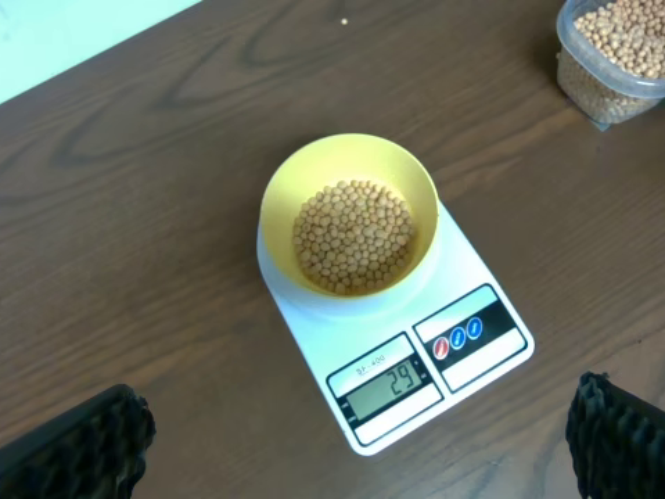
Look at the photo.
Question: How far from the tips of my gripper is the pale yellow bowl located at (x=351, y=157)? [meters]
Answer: Something like 0.260 meters.

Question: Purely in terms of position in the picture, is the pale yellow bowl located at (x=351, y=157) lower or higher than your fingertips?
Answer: The pale yellow bowl located at (x=351, y=157) is higher in the picture.

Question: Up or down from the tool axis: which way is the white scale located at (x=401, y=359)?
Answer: The gripper should go down.

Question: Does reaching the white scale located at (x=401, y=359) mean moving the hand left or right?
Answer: The white scale located at (x=401, y=359)? right.

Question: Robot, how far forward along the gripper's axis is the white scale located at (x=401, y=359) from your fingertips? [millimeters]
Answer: 187 millimeters or so.

